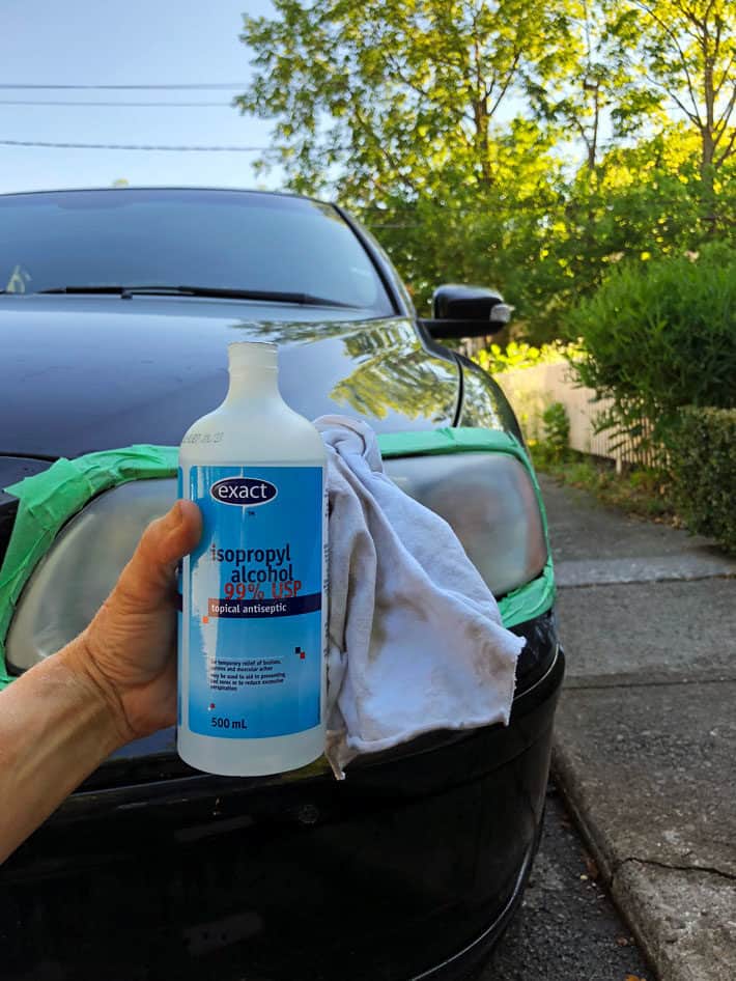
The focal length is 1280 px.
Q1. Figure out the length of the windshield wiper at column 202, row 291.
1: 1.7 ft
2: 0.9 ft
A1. 1: 1.7 ft

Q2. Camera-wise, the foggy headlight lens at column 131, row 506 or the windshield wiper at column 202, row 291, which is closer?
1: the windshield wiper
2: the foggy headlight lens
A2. 2: the foggy headlight lens

